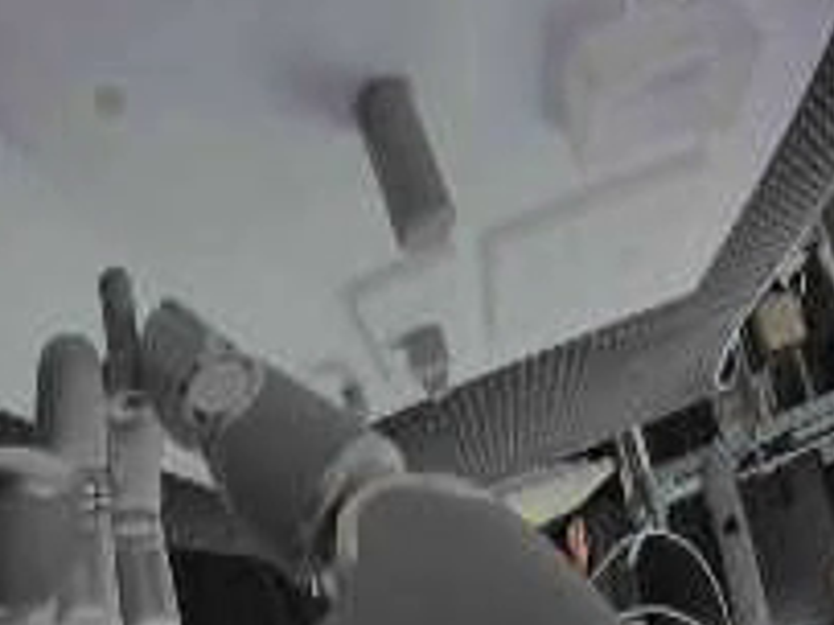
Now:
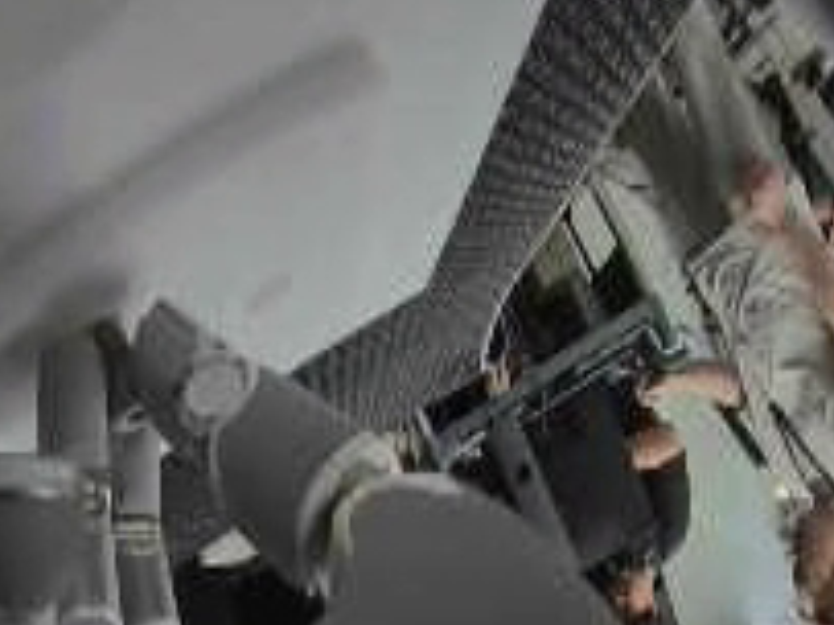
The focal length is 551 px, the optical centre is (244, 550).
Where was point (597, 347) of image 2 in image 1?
[816, 416]
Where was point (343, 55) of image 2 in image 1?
[697, 149]
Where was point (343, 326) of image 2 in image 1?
[644, 300]
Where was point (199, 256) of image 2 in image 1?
[616, 223]
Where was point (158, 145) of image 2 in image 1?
[628, 169]
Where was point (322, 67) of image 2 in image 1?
[689, 153]
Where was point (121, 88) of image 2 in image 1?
[630, 144]
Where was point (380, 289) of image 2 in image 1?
[672, 279]
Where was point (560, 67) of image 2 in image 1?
[789, 163]
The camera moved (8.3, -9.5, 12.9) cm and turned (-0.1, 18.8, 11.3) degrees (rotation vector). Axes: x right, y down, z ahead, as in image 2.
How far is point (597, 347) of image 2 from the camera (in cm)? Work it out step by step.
In image 1: (816, 416)
Lens distortion: too large to triangulate
Estimated depth ≈ 103.5 cm
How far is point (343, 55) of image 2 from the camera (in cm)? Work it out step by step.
In image 1: (697, 149)
Lens distortion: too large to triangulate
Estimated depth ≈ 8.7 cm
